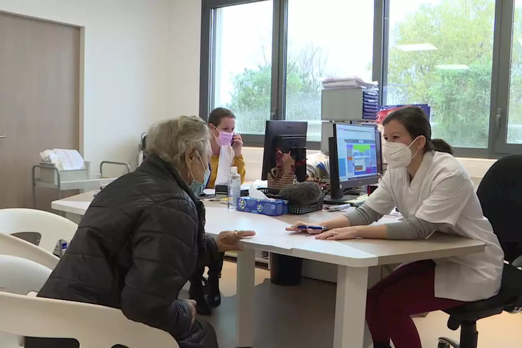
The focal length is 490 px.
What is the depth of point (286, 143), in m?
2.65
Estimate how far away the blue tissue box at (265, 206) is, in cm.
226.8
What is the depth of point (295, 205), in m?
2.29
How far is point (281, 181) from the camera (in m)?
2.60
